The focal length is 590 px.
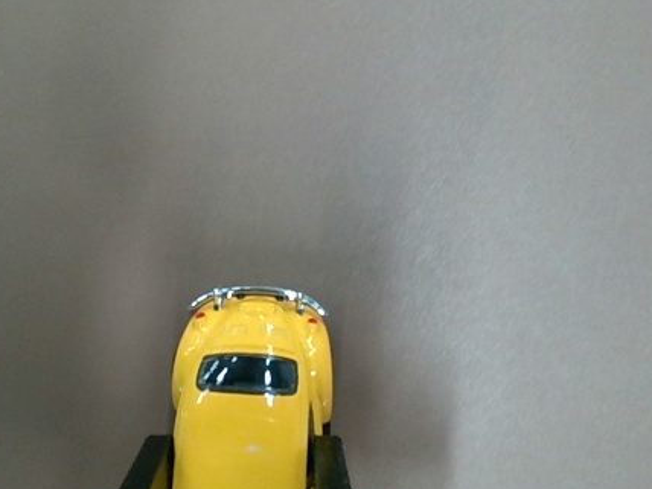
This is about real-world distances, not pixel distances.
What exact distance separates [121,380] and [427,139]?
0.120m

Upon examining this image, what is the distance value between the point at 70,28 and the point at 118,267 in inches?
3.22

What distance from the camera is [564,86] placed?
0.184 meters

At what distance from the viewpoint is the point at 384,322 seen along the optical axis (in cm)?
17.9

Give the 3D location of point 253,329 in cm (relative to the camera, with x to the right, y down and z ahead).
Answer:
(-1.9, 2.2, 15.3)

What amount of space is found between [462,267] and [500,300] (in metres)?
0.015

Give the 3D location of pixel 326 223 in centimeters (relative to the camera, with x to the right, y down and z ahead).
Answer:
(0.0, -0.7, 18.2)

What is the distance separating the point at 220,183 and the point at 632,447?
143 mm

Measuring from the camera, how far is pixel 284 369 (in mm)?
149

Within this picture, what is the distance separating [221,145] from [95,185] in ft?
0.141

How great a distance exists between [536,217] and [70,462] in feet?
0.529

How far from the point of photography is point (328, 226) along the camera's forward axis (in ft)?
0.597

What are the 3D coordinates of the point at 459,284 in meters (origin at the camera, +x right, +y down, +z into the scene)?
(0.039, 0.012, 0.180)

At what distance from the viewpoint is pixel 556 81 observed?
184 millimetres

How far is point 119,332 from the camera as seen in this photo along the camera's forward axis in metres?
0.180

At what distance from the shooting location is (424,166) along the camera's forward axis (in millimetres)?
183

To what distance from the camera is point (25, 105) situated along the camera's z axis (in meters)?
0.188

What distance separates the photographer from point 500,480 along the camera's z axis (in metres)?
0.174
